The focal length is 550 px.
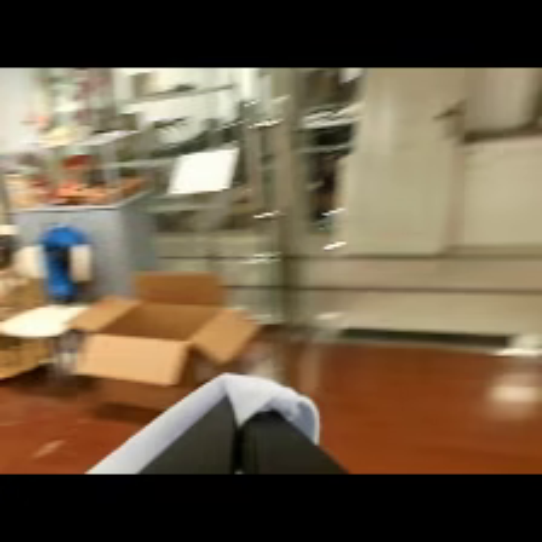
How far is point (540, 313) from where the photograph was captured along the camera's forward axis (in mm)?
2232
